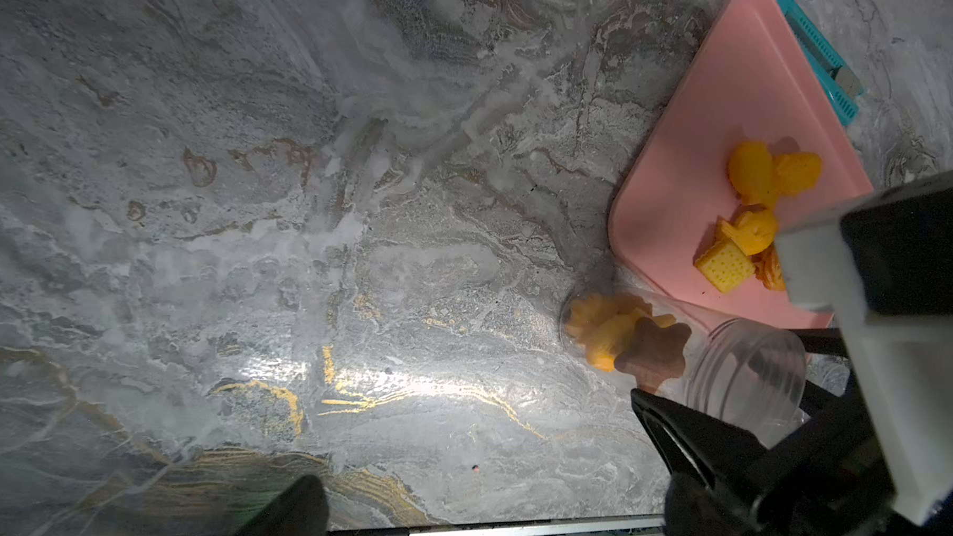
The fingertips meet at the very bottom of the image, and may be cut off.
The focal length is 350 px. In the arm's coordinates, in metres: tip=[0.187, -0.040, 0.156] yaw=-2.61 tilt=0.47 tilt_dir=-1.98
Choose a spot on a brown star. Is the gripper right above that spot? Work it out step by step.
Brown star: pixel (651, 341)
Where the gripper would land: (410, 340)
Error right in the image ~ 0.127 m
Error up in the image ~ 0.004 m
Image right, in the arm's axes = (cos(yaw), sin(yaw)) = (cos(-2.61), sin(-2.61)) = (-0.862, -0.507)
Image up, in the arm's axes = (-sin(yaw), cos(yaw)) = (0.507, -0.862)
Move = error right * image right + error up * image up = 0.127 * (-0.862, -0.507) + 0.004 * (0.507, -0.862) = (-0.107, -0.068) m
Goal = tip + move = (0.187, -0.040) + (-0.107, -0.068) = (0.080, -0.108) m
Length of the move = sqrt((-0.107)**2 + (-0.068)**2) = 0.127 m
Lined up (within 0.02 m)? 0.127 >= 0.02, so no
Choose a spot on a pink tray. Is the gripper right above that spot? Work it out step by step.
Pink tray: pixel (749, 91)
Where the gripper would land: (410, 340)
Error right in the image ~ 0.281 m
Error up in the image ~ 0.168 m
Image right, in the arm's axes = (cos(yaw), sin(yaw)) = (cos(-2.61), sin(-2.61)) = (-0.862, -0.507)
Image up, in the arm's axes = (-sin(yaw), cos(yaw)) = (0.507, -0.862)
Move = error right * image right + error up * image up = 0.281 * (-0.862, -0.507) + 0.168 * (0.507, -0.862) = (-0.157, -0.287) m
Goal = tip + move = (0.187, -0.040) + (-0.157, -0.287) = (0.030, -0.327) m
Length of the move = sqrt((-0.157)**2 + (-0.287)**2) = 0.327 m
Lined up (within 0.02 m)? 0.327 >= 0.02, so no
